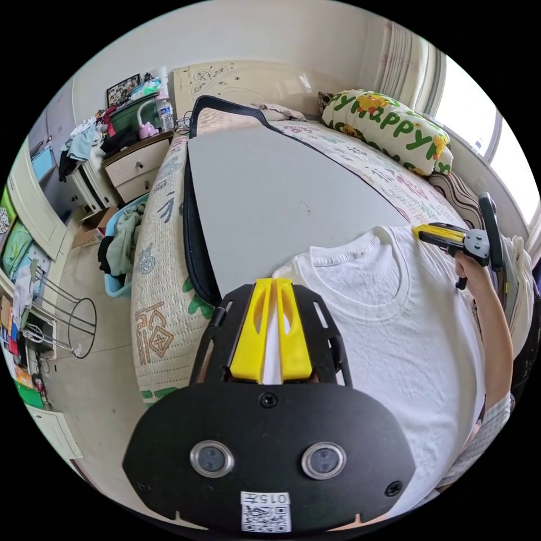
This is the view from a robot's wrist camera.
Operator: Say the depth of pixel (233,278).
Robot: 179 mm
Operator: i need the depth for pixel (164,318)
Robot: 168 mm
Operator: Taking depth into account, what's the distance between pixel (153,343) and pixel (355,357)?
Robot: 244 mm
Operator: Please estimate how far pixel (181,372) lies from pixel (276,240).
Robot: 205 mm
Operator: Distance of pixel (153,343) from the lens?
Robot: 155 mm
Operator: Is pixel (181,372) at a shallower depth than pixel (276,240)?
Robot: yes
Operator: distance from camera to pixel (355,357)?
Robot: 149 mm
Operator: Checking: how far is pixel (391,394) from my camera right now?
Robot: 126 mm
